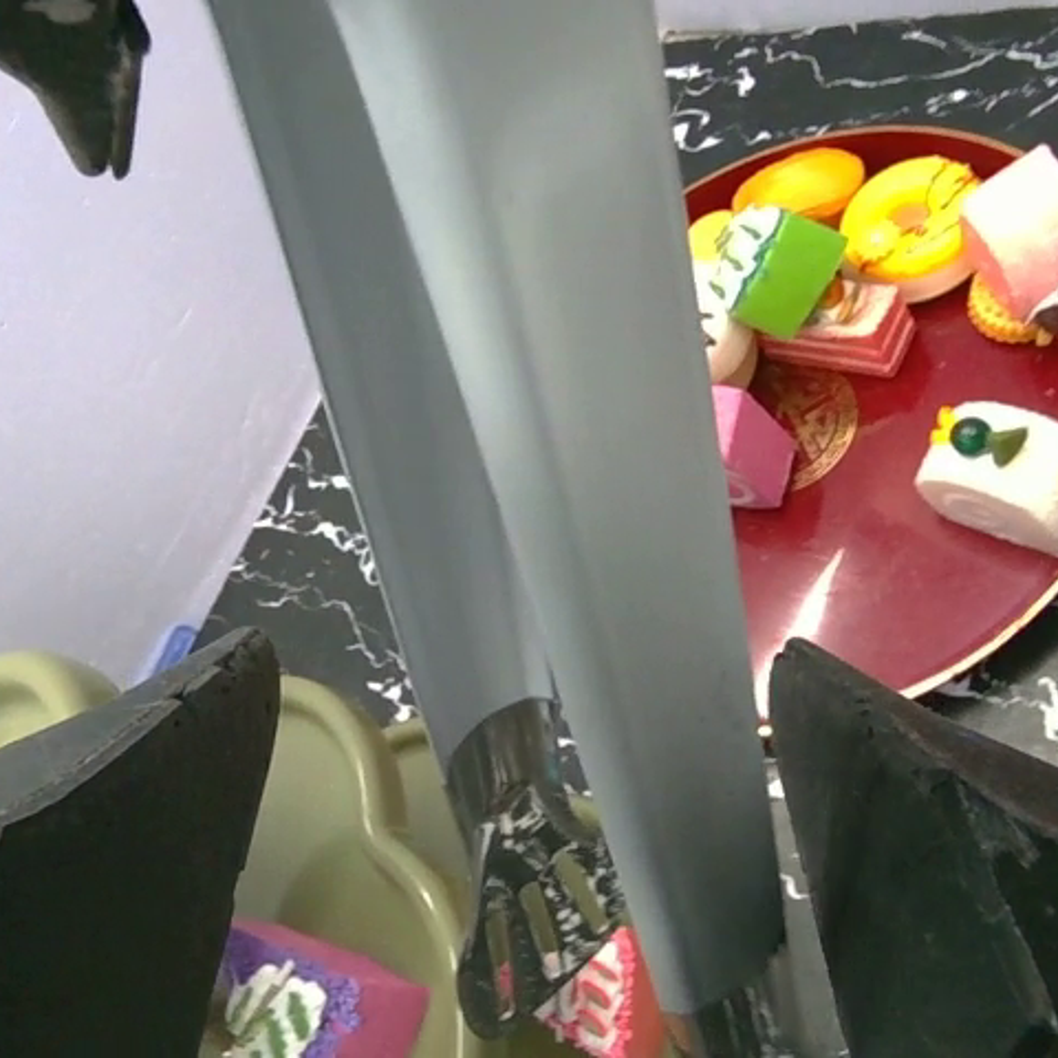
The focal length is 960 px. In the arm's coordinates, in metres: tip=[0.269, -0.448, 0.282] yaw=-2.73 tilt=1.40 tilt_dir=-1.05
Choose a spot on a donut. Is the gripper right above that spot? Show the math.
Donut: pixel (900, 221)
Where the gripper would land: (920, 876)
Error right in the picture ≈ 0.049 m (as if seen from straight overhead; perspective puts the point's pixel left of the landing spot)
Error up in the picture ≈ 0.271 m
Picture right, in the arm's axes = (cos(yaw), sin(yaw)) = (cos(-2.73), sin(-2.73)) = (-0.916, -0.400)
Picture up, in the arm's axes = (-sin(yaw), cos(yaw)) = (0.400, -0.916)
Move = error right × picture right + error up × picture up = 0.049 × (-0.916, -0.400) + 0.271 × (0.400, -0.916) = (0.064, -0.268) m
Goal = tip + move = (0.269, -0.448) + (0.064, -0.268) = (0.333, -0.716) m
Distance to move = √(0.064² + (-0.268)²) = 0.276 m
Lined up (within 0.02 m)? 0.276 ≥ 0.02, so no
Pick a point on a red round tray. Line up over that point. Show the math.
Red round tray: pixel (880, 583)
Where the gripper would land: (920, 876)
Error right in the picture ≈ 0.006 m (as if seen from straight overhead; perspective puts the point's pixel left of the landing spot)
Error up in the picture ≈ 0.115 m
Picture right, in the arm's axes = (cos(yaw), sin(yaw)) = (cos(-2.73), sin(-2.73)) = (-0.916, -0.400)
Picture up, in the arm's axes = (-sin(yaw), cos(yaw)) = (0.400, -0.916)
Move = error right × picture right + error up × picture up = 0.006 × (-0.916, -0.400) + 0.115 × (0.400, -0.916) = (0.041, -0.108) m
Goal = tip + move = (0.269, -0.448) + (0.041, -0.108) = (0.310, -0.556) m
Distance to move = √(0.041² + (-0.108)²) = 0.116 m
Lined up before the move (within 0.02 m)? 0.116 ≥ 0.02, so no
